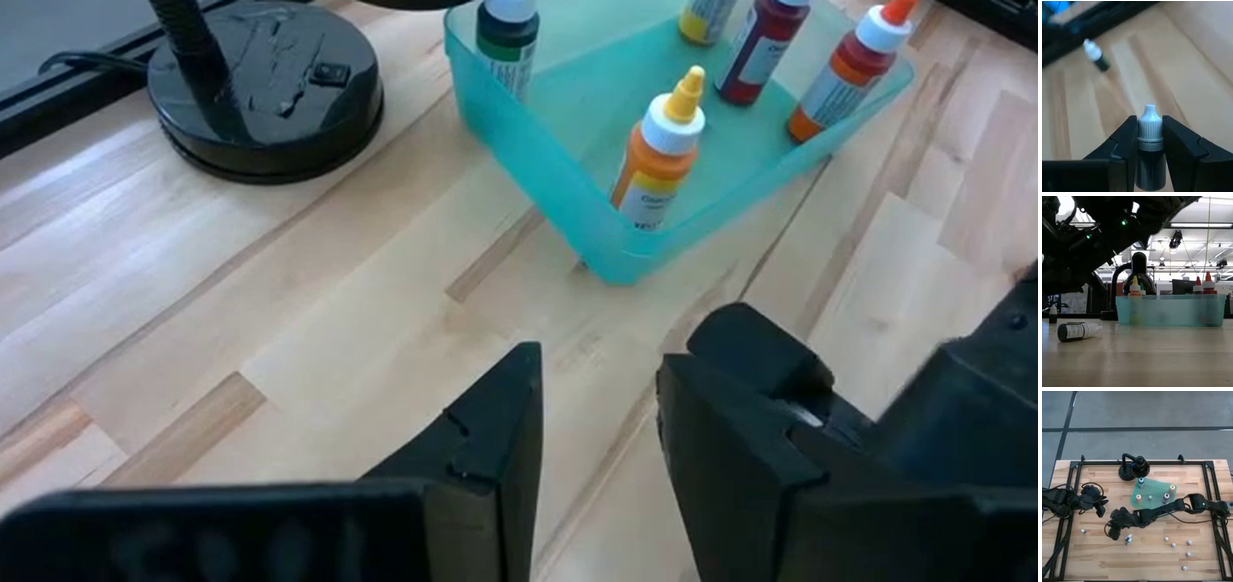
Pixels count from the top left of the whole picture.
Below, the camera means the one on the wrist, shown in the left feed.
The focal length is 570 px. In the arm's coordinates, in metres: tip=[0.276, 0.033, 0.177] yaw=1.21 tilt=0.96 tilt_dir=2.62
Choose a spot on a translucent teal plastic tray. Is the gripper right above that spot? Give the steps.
Translucent teal plastic tray: pixel (568, 213)
Spot straight below the gripper: (493, 530)
Error right in the image ≈ 0.027 m
Error up in the image ≈ 0.155 m
Image right, in the arm's axes = (cos(yaw), sin(yaw)) = (cos(1.21), sin(1.21)) = (0.353, 0.936)
Image up, in the arm's axes = (-sin(yaw), cos(yaw)) = (-0.936, 0.353)
Move = error right × image right + error up × image up = 0.027 × (0.353, 0.936) + 0.155 × (-0.936, 0.353) = (-0.136, 0.080) m
Target = tip + move = (0.276, 0.033) + (-0.136, 0.080) = (0.140, 0.113) m
Distance to move = √((-0.136)² + 0.080²) = 0.158 m
Lined up (within 0.02 m)? 0.158 ≥ 0.02, so no
